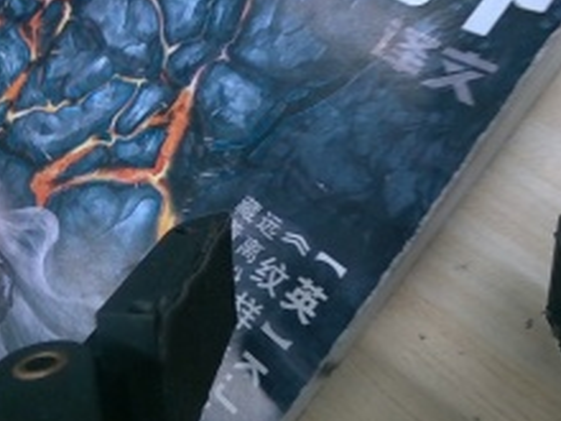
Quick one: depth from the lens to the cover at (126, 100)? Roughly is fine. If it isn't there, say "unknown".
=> It's roughly 142 millimeters from the lens.
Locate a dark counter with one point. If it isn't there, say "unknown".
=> unknown
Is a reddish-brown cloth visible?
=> no
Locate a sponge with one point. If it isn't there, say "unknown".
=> unknown
